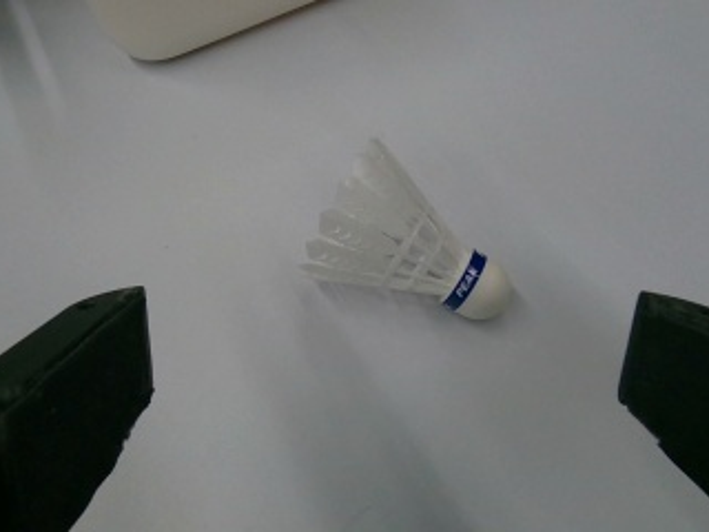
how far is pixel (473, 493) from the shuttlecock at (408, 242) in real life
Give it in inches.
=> 3.5
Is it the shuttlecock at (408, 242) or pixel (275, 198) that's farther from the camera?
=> pixel (275, 198)
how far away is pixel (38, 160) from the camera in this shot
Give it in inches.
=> 10.3
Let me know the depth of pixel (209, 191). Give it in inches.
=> 9.6
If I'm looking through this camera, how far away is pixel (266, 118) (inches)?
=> 10.6
